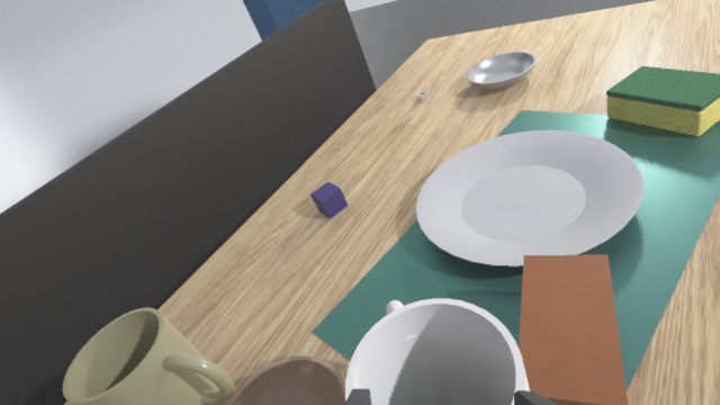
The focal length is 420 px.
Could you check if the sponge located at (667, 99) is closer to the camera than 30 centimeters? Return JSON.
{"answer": false}

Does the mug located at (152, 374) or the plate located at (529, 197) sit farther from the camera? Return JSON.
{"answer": "plate"}

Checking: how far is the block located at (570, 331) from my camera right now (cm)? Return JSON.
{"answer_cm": 23.3}

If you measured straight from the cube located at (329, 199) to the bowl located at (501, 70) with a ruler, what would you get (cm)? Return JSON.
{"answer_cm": 34.3}

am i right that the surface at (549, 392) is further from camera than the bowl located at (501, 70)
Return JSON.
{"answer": false}

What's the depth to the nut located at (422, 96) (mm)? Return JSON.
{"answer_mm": 642}

